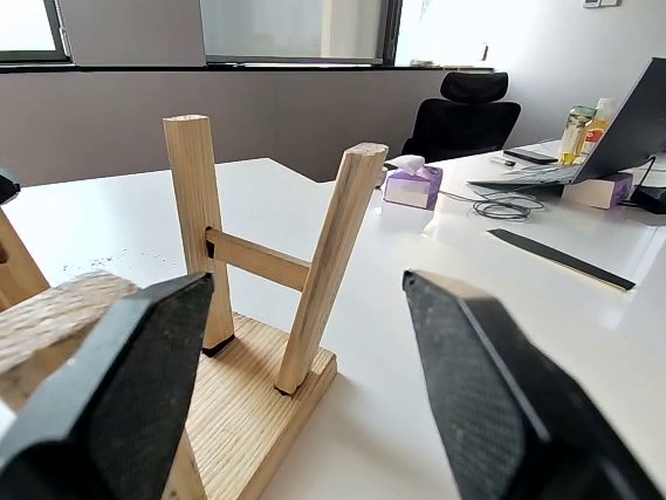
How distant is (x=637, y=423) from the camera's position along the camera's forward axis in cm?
32.2

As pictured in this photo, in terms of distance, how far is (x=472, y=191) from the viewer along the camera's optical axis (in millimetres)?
844

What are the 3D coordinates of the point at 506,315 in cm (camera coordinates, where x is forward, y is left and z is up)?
(7.2, -3.4, -1.3)

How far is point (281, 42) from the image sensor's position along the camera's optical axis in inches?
64.21

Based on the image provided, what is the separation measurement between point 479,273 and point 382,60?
5.760ft

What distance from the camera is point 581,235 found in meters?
0.662

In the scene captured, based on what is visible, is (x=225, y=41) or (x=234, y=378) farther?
(x=225, y=41)

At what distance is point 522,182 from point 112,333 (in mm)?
900

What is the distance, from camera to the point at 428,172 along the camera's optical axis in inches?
30.07

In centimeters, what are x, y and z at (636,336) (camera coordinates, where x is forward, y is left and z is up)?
(42.5, -35.2, -10.1)

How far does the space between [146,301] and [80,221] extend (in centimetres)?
69.8

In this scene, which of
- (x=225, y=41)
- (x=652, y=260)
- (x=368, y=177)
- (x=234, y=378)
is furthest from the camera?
(x=225, y=41)

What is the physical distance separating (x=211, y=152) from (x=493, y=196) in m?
0.733

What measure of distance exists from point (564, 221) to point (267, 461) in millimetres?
720

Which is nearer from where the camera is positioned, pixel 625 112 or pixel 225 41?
pixel 625 112

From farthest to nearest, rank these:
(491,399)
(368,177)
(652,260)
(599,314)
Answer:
1. (652,260)
2. (599,314)
3. (368,177)
4. (491,399)

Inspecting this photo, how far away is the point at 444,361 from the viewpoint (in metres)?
0.080

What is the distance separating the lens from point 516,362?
0.205 ft

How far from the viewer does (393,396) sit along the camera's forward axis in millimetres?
331

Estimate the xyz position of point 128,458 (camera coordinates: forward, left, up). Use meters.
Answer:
(0.063, 0.037, -0.038)

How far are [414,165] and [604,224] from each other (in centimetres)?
38.0

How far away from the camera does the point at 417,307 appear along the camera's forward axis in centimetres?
9.7

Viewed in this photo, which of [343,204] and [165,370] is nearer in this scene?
[165,370]
